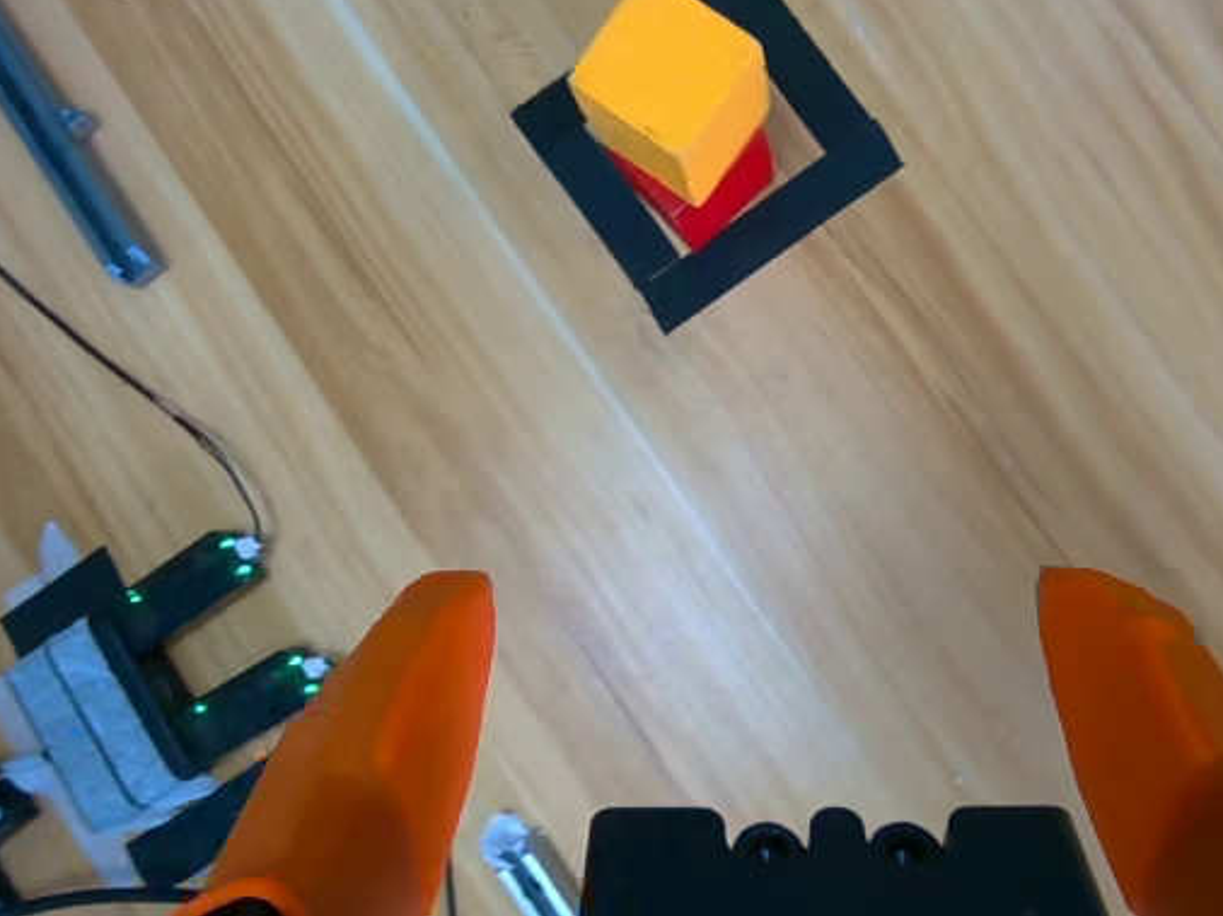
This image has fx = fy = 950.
What does the yellow cube measure across?
A gripper closing on the yellow cube needs an opening of about 0.052 m.
please estimate depth for the black tape rectangle
From the viewpoint of this photo, the black tape rectangle is 0.334 m away.
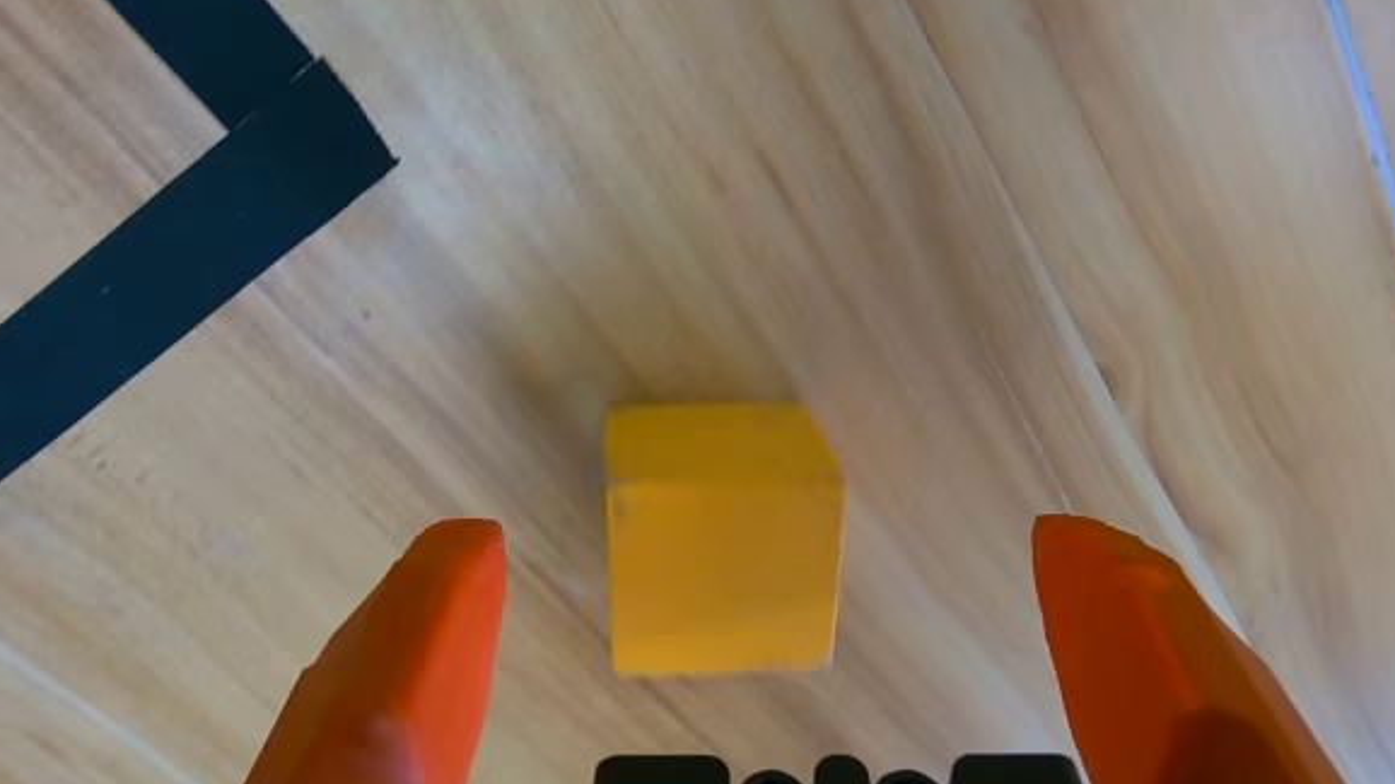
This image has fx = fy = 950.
please estimate depth for the yellow cube
From the viewpoint of this photo, the yellow cube is 0.158 m away.
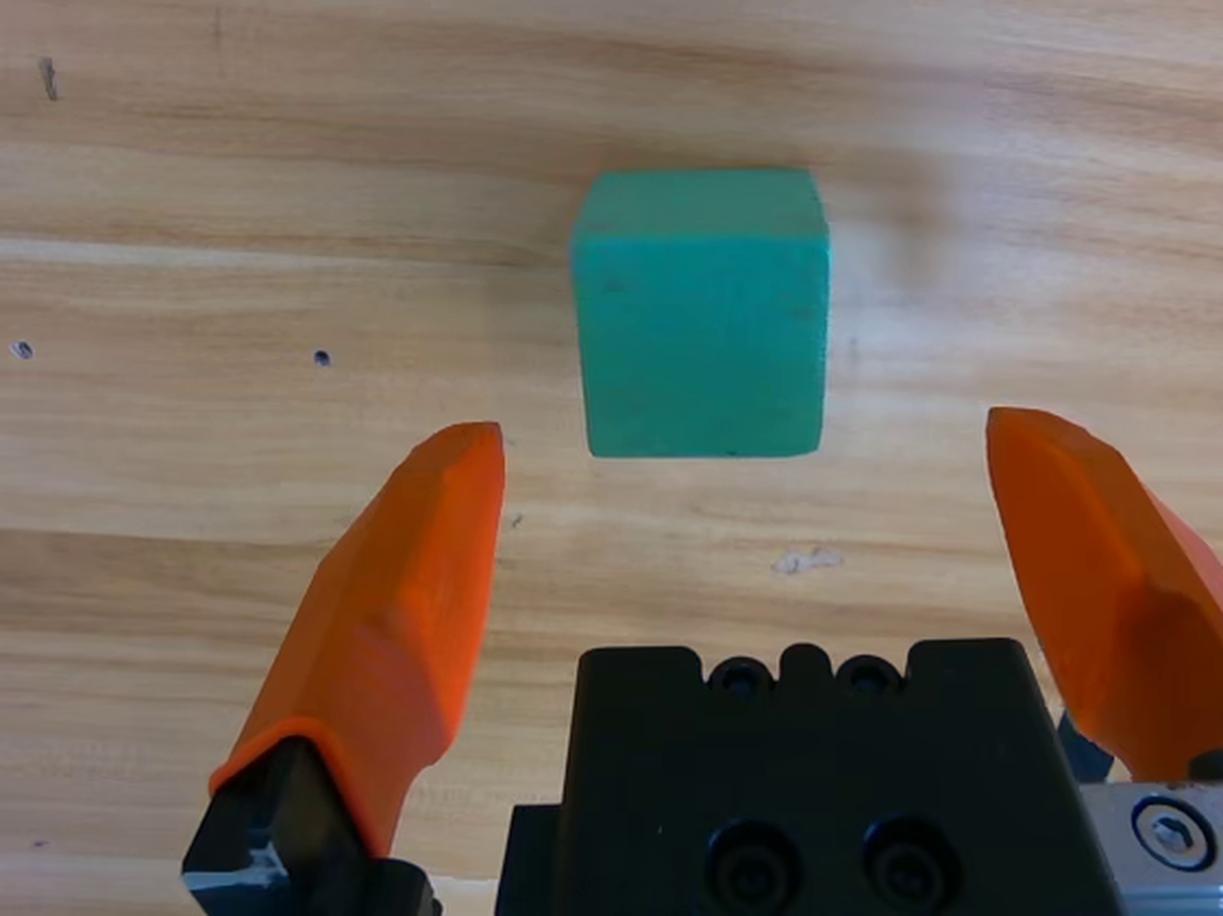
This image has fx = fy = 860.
please estimate depth for the green cube
From the viewpoint of this photo, the green cube is 0.136 m away.
